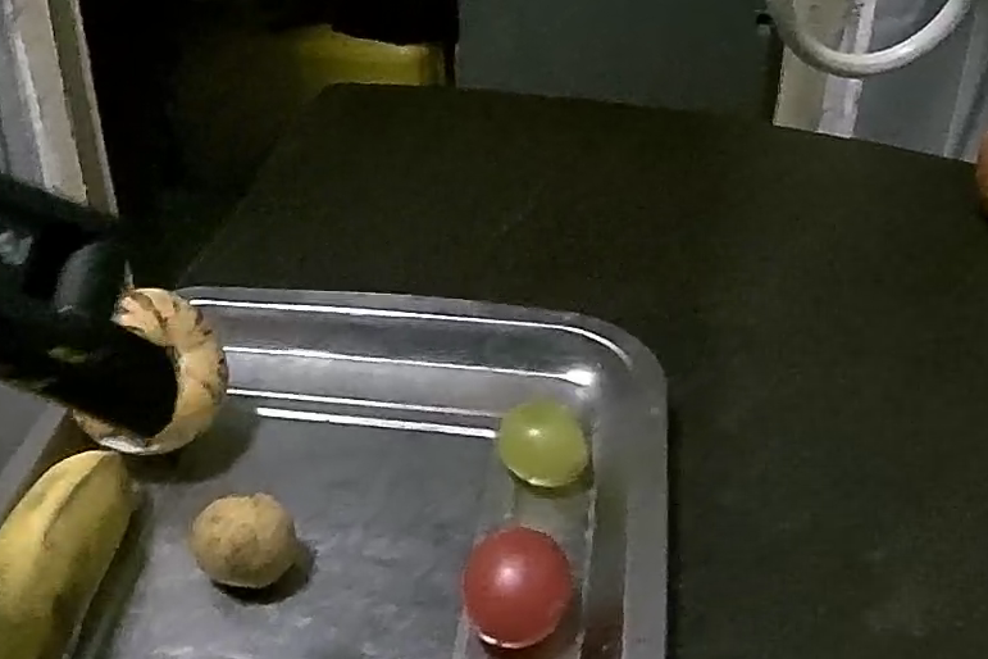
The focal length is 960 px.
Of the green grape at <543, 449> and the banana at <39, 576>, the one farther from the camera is the green grape.
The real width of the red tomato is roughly 2.8 cm.
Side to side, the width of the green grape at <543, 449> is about 2.7 cm.
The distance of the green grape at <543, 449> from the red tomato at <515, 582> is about 5.9 cm.
